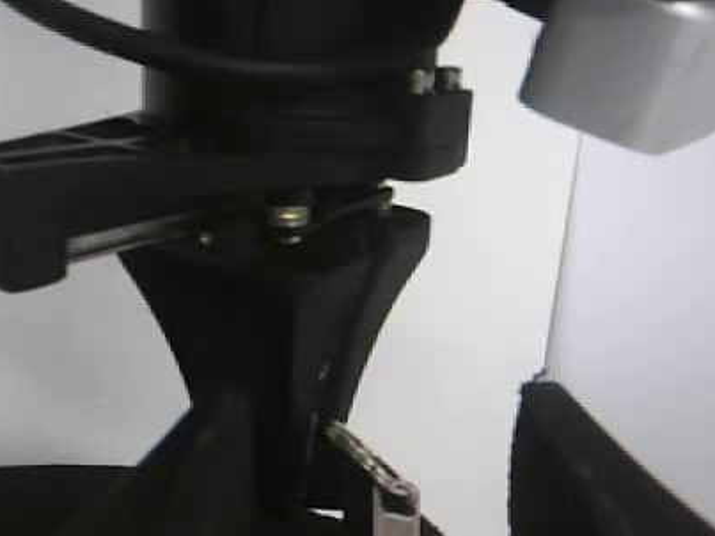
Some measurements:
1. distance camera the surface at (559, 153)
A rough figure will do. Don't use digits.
Sixty-one centimetres
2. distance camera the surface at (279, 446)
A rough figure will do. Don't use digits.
Fifteen centimetres
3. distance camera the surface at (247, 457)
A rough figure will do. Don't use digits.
Eleven centimetres
